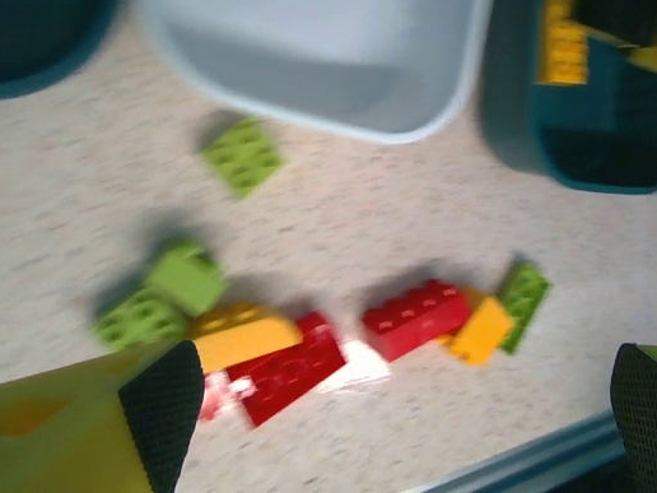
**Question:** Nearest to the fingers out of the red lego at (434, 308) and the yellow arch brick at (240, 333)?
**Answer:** yellow arch brick

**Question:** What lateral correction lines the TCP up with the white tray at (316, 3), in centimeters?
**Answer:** left by 5.4

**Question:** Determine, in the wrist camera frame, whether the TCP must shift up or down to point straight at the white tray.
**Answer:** up

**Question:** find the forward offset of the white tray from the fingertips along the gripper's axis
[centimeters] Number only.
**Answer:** 23.4

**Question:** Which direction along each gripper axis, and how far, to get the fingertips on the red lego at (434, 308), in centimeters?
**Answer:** right by 1.7, down by 13.2 and forward by 17.0

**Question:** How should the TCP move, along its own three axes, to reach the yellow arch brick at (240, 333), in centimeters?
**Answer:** left by 8.3, down by 10.4 and forward by 11.8

